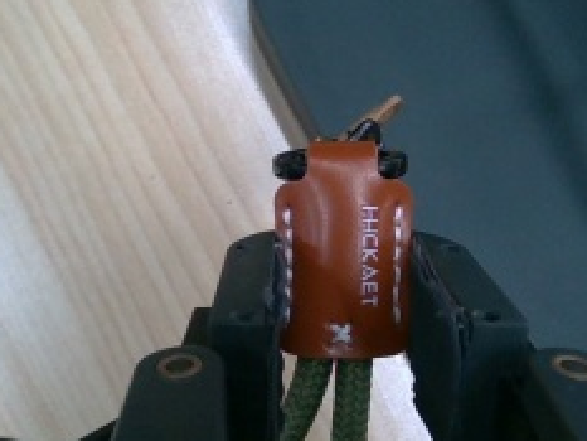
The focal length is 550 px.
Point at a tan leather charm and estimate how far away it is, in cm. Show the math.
Location: (343, 210)
Edge pixels: (343, 142), (343, 359)
Apparent size = 359 − 142 = 217 px
True size ≈ 3.6 cm
Depth = focal length × true size ÷ apparent size = 550 × 3.6 ÷ 217 = 9.1 cm
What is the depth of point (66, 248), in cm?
20.9
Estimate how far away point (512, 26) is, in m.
0.222
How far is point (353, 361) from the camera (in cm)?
9.3
